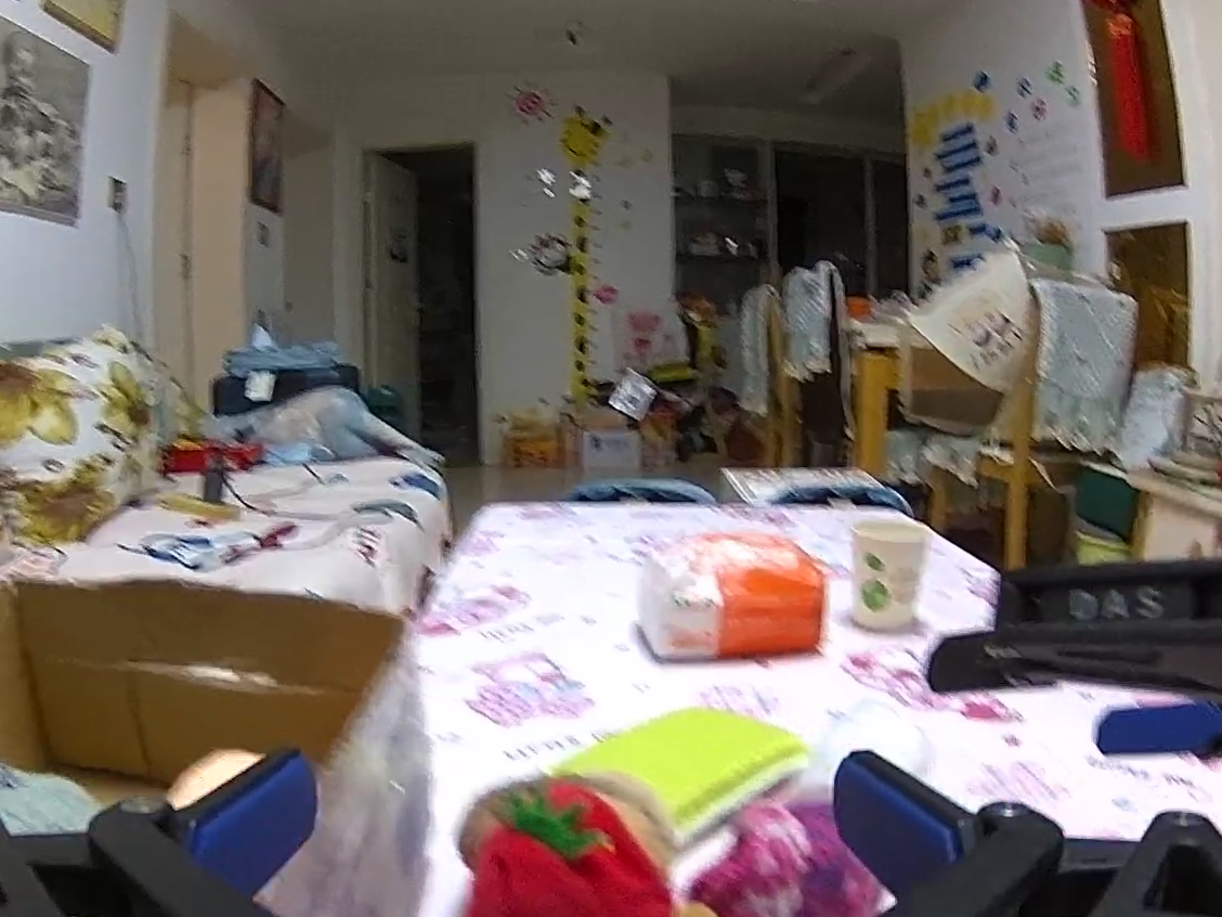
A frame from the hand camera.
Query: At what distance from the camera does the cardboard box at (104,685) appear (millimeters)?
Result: 272
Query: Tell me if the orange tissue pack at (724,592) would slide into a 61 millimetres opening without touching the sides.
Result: no
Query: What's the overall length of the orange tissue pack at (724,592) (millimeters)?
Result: 112
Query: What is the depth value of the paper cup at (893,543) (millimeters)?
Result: 501
